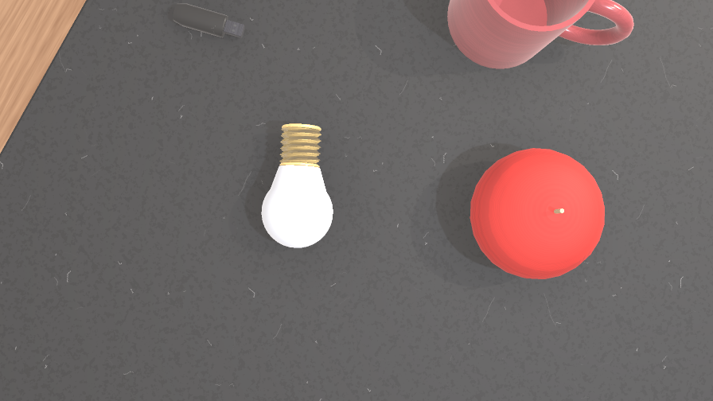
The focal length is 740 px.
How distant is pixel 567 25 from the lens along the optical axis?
1.351ft

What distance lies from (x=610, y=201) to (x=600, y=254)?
3.6 cm

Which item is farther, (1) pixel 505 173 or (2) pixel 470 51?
(2) pixel 470 51

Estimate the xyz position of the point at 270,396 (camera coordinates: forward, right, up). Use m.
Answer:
(0.480, -0.056, -0.128)

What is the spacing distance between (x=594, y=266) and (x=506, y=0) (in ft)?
0.62

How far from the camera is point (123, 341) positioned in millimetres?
476

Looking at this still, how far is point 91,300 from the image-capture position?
1.561ft

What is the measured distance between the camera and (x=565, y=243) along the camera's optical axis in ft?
1.40

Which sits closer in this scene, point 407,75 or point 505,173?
point 505,173

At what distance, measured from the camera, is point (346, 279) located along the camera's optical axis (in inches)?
19.17

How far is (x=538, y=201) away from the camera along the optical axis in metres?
0.42

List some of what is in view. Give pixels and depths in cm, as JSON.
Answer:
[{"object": "plug", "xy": [206, 21], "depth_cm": 47.7}, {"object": "bulb", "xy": [298, 191], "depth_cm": 44.7}, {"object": "mug", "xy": [521, 40], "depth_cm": 43.2}]

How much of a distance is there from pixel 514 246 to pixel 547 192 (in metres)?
0.04

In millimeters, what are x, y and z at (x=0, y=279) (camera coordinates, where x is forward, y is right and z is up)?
(473, -228, -51)

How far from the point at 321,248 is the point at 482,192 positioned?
0.374 ft

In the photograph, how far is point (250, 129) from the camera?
0.49m

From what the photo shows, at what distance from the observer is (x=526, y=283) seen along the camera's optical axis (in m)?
0.49
